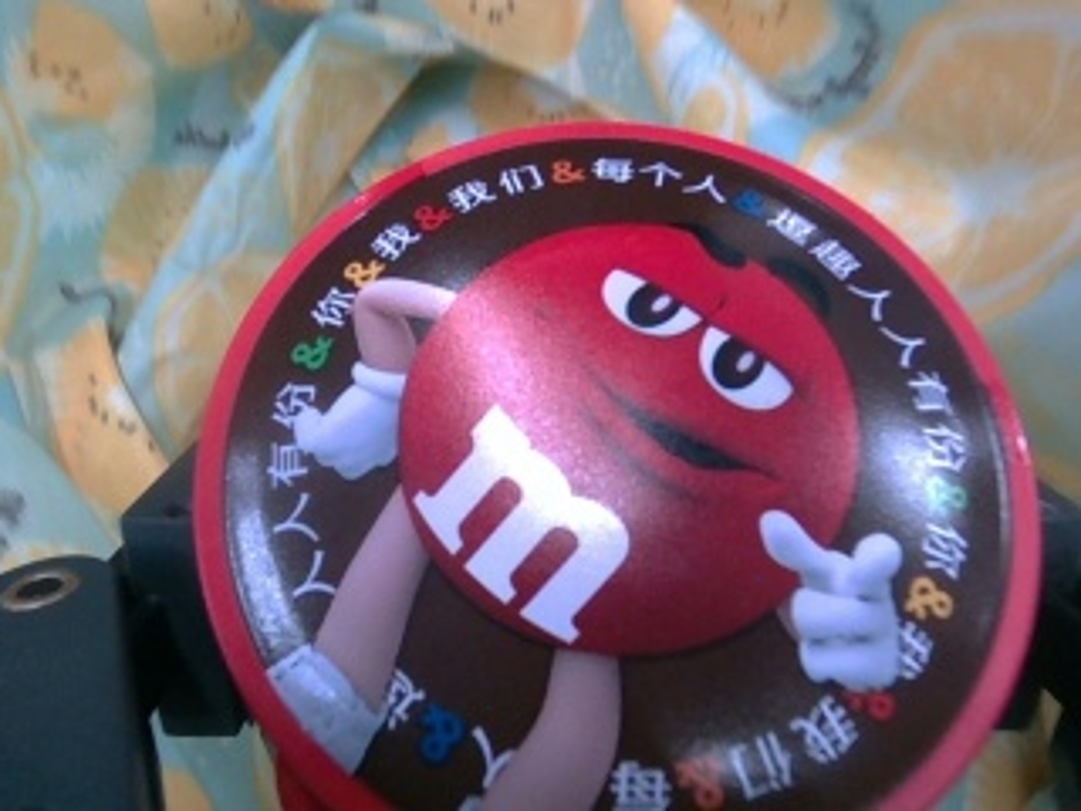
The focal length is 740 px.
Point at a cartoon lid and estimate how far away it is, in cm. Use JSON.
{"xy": [609, 471], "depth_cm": 6.7}
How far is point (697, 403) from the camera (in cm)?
7.0
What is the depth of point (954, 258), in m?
0.098
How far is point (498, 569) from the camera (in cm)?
6.4
